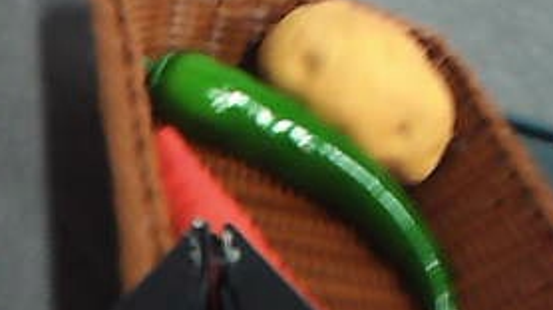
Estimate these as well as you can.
(1) If the long green pepper near (x=227, y=110) and the yellow potato swapped places, would the long green pepper near (x=227, y=110) end up farther right in the picture?
Solution: yes
(2) Which side of the photo, bottom or top, should a crop start from so that the long green pepper near (x=227, y=110) disappears before the yellow potato?
Solution: bottom
(3) Explaining to a person looking back at the camera: is the yellow potato on their left or right relative to the long green pepper near (x=227, y=110)?
Solution: left
